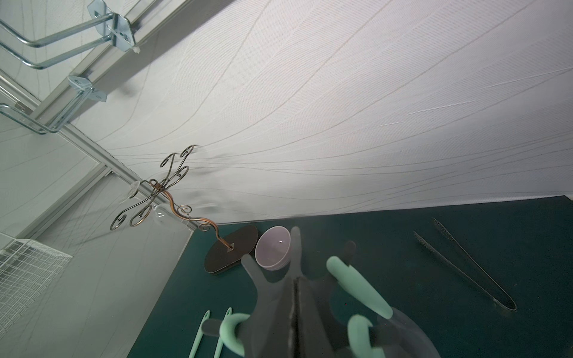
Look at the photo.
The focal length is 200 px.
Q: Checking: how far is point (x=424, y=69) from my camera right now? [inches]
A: Around 12.3 in.
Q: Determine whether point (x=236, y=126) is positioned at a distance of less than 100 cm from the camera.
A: yes
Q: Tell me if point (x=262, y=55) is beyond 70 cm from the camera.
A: no
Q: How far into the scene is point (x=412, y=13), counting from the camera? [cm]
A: Maybe 26.9 cm.
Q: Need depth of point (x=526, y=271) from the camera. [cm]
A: The depth is 36.3 cm.
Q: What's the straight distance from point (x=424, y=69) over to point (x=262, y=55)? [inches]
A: Roughly 10.3 in in a straight line.
